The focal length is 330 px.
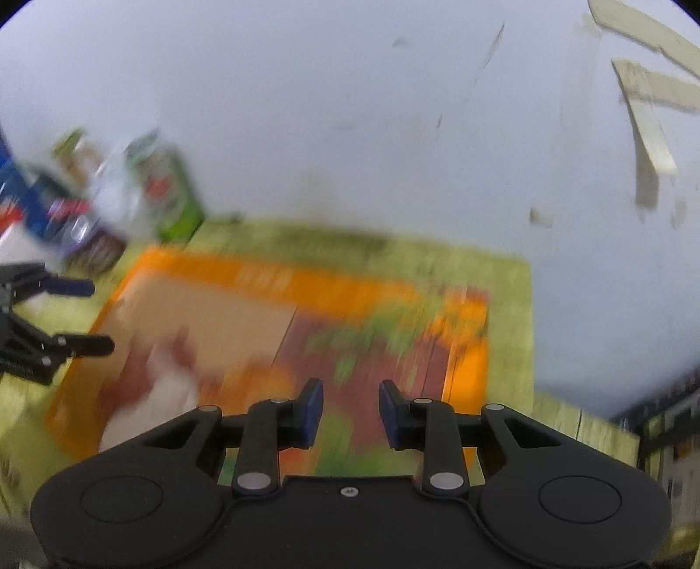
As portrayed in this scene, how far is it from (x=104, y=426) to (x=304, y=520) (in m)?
0.296

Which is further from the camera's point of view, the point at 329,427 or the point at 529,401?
the point at 529,401

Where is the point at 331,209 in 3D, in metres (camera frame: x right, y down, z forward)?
(-0.025, -0.125, 0.408)

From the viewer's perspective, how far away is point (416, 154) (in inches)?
12.10

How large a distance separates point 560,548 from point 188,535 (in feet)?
0.193

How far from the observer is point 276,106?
302 millimetres

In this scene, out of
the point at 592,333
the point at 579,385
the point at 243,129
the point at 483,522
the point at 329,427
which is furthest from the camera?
the point at 579,385

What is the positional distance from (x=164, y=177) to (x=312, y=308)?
29.1cm

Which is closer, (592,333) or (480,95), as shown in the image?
(480,95)

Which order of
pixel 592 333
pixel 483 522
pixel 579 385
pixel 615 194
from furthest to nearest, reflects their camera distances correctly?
pixel 579 385
pixel 592 333
pixel 615 194
pixel 483 522

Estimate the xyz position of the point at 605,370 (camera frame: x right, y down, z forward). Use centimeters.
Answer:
(48.9, 12.0, 48.3)

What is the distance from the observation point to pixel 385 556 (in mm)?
38

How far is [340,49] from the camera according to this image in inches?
9.27

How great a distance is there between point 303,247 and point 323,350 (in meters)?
0.190

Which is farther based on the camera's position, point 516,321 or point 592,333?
point 592,333

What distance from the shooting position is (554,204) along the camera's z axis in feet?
0.964

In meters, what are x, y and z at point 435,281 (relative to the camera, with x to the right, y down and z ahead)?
(0.094, -0.029, 0.360)

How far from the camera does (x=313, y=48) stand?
0.239 m

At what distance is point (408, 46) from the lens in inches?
8.56

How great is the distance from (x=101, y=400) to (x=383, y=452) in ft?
0.876

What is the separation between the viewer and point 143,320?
11.46 inches

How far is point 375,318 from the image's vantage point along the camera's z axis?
0.272m

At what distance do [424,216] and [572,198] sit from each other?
178 mm
